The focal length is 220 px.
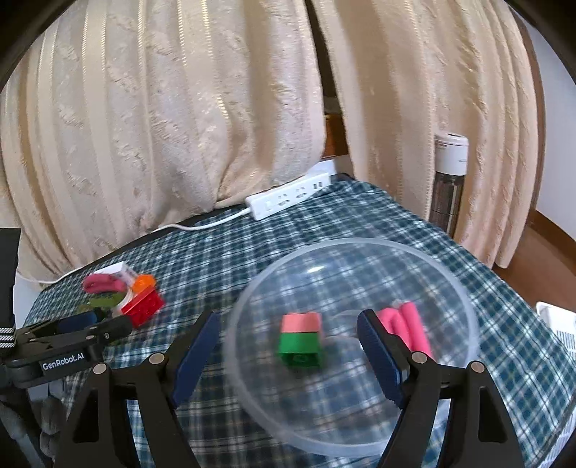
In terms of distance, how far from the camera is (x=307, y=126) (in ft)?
1.17

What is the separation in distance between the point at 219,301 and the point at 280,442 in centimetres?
18.6

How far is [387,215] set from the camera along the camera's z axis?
13.71 inches

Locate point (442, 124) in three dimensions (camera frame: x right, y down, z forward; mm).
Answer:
(506, -427, 511)

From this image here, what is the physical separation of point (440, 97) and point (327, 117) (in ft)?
1.41

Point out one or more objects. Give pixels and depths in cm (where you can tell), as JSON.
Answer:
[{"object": "white basket", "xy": [558, 324]}, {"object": "clear plastic bowl", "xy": [464, 299]}, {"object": "pink-and-green block", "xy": [301, 340], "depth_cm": 16.9}, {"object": "white heater", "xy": [448, 180], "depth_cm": 44.4}, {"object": "pink foam roll", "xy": [409, 324], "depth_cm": 16.5}]

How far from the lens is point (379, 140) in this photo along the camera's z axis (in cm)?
46.5

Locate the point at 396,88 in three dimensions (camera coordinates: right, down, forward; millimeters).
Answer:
(227, -352, 335)

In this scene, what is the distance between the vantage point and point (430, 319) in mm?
183

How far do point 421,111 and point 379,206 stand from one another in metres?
0.24

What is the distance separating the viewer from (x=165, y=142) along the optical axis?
32.5 centimetres

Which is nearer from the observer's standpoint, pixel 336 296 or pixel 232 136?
pixel 336 296

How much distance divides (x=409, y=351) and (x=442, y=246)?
251mm

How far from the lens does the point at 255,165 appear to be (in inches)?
18.06

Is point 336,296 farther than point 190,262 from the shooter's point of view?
No

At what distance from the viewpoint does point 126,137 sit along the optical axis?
347 millimetres

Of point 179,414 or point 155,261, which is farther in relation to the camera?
point 155,261

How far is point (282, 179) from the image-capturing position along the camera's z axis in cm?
41.0
